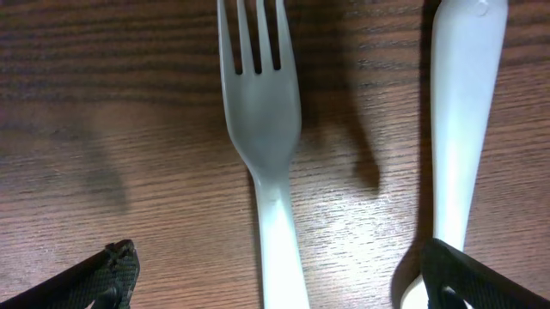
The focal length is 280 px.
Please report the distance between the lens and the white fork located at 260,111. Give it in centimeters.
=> 9.5 cm
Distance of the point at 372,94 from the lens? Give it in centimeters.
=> 10.0 cm
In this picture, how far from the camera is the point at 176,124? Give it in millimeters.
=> 100 mm
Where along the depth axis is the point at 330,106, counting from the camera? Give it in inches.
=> 4.0 in
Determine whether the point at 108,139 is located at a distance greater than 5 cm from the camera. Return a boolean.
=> true
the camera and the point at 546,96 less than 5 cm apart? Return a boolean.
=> false
